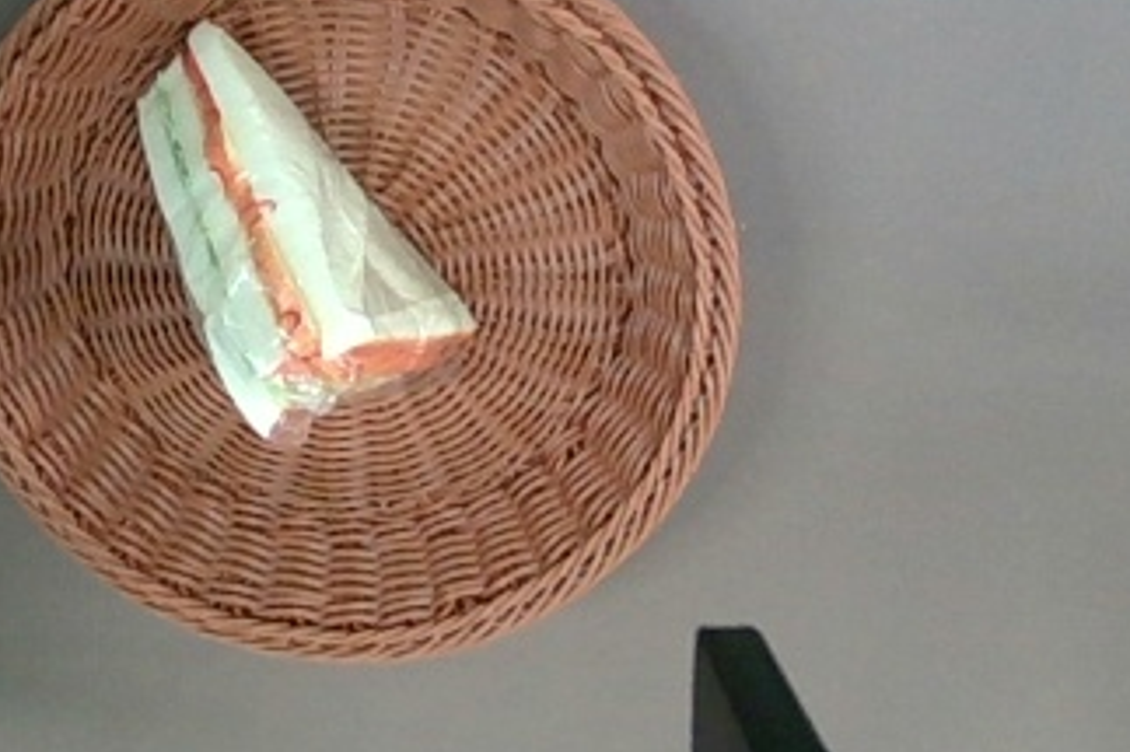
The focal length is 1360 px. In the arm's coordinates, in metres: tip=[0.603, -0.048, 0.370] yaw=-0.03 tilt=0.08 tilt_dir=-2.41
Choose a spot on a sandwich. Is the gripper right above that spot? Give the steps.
Sandwich: at (288, 229)
Going straight down, the gripper lands at: (503, 121)
Error right in the picture ≈ -0.065 m
Error up in the picture ≈ -0.019 m
Picture right, in the arm's axes = (cos(yaw), sin(yaw)) = (cos(-0.03), sin(-0.03)) = (1.000, -0.030)
Picture up, in the arm's axes = (-sin(yaw), cos(yaw)) = (0.030, 1.000)
Move = error right * picture right + error up * picture up = -0.065 * (1.000, -0.030) + (-0.019) * (0.030, 1.000) = (-0.066, -0.017) m
New position = tip + move = (0.603, -0.048) + (-0.066, -0.017) = (0.537, -0.065) m
Length of the move = sqrt((-0.066)^2 + (-0.017)^2) = 0.068 m
Lined up (within 0.02 m)? 0.068 >= 0.02, so no
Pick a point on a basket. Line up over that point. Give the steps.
Basket: at (589, 382)
Going straight down, the gripper lands at: (503, 121)
Error right in the picture ≈ 0.032 m
Error up in the picture ≈ -0.105 m
Picture right, in the arm's axes = (cos(yaw), sin(yaw)) = (cos(-0.03), sin(-0.03)) = (1.000, -0.030)
Picture up, in the arm's axes = (-sin(yaw), cos(yaw)) = (0.030, 1.000)
Move = error right * picture right + error up * picture up = 0.032 * (1.000, -0.030) + (-0.105) * (0.030, 1.000) = (0.029, -0.106) m
New position = tip + move = (0.603, -0.048) + (0.029, -0.106) = (0.632, -0.154) m
Length of the move = sqrt(0.029^2 + (-0.106)^2) = 0.110 m
Lined up before the move (within 0.02 m)? 0.110 >= 0.02, so no
